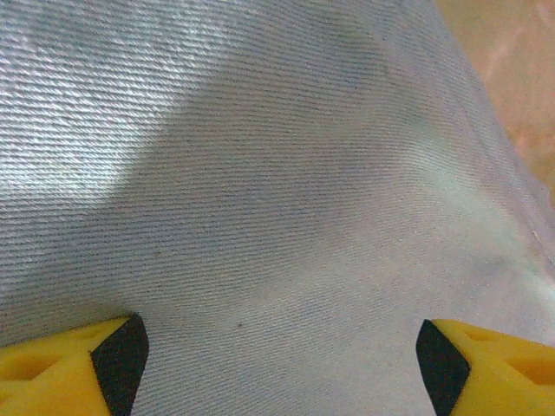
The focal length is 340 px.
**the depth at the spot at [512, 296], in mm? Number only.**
218

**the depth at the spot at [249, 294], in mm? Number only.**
112

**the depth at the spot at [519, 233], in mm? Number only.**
212

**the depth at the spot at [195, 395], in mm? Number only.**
106

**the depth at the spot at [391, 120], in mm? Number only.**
135

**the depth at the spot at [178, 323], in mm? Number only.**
98

